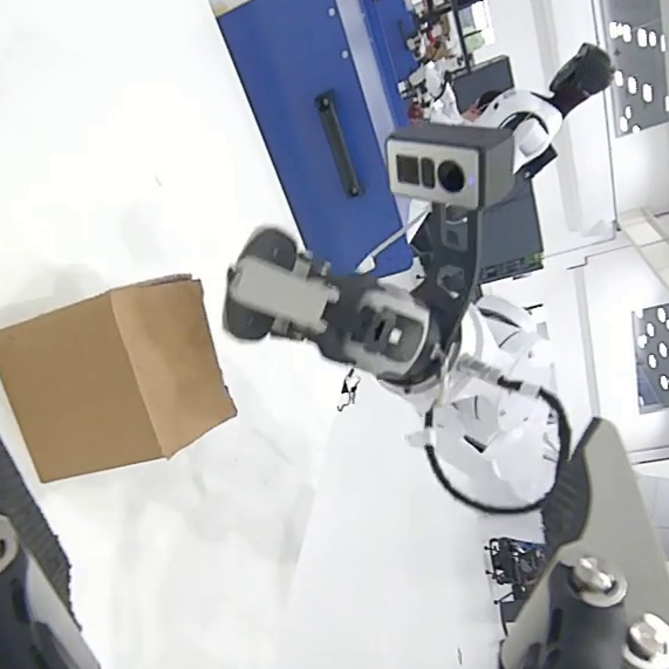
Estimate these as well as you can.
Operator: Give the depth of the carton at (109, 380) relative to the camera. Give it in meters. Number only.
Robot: 0.258
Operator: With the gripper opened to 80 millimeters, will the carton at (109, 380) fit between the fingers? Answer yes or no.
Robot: no
